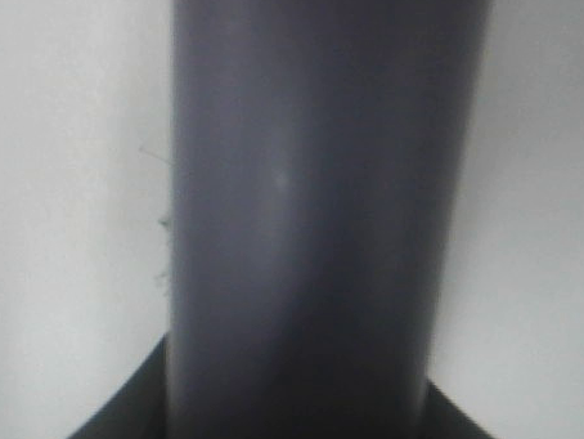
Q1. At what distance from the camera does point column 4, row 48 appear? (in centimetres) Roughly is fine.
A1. Close to 15cm.

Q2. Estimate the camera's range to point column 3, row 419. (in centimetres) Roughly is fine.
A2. I'd say 19cm.

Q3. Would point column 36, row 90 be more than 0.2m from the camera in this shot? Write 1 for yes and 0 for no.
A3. 0

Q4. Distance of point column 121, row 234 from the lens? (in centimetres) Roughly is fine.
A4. 17cm or so.

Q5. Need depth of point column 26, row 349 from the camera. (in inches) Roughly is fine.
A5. 7in or so.

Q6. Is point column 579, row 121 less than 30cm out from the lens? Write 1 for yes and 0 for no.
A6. 1

